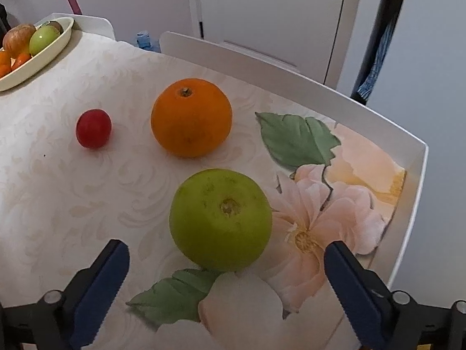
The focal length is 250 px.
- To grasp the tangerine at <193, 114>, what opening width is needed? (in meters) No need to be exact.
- 0.05 m.
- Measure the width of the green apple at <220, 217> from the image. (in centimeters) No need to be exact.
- 5 cm.
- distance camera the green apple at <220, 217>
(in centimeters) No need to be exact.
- 11 cm.
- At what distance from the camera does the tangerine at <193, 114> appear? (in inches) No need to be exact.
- 6 in.
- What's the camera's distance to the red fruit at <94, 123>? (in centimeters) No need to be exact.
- 18 cm.
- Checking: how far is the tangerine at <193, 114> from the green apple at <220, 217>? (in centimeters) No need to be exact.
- 7 cm.
